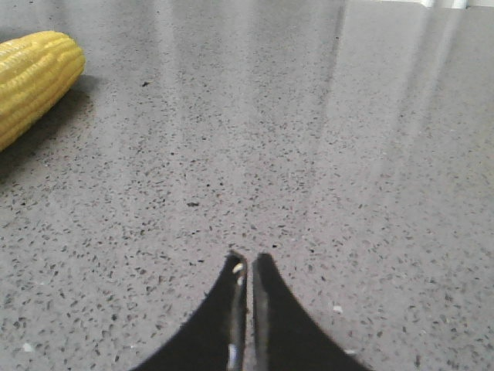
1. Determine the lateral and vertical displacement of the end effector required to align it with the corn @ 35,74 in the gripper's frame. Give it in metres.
0.131 metres left, 0.048 metres up.
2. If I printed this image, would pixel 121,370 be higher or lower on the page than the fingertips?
Lower.
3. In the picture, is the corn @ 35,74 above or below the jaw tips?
Above.
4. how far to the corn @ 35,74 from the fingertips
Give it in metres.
Roughly 0.202 metres.
